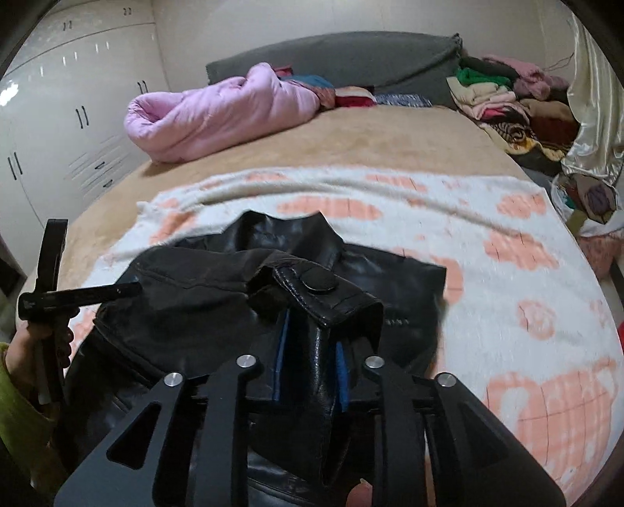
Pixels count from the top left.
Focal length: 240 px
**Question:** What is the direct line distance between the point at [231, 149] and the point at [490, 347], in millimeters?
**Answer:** 1000 millimeters

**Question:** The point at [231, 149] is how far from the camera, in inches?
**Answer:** 34.2 inches

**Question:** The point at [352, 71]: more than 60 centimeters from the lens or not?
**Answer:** yes

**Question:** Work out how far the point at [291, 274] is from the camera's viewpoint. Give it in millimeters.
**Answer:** 115 millimeters

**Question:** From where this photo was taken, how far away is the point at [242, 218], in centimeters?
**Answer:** 35.8 centimeters

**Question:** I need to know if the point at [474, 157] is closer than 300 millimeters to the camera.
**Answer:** no

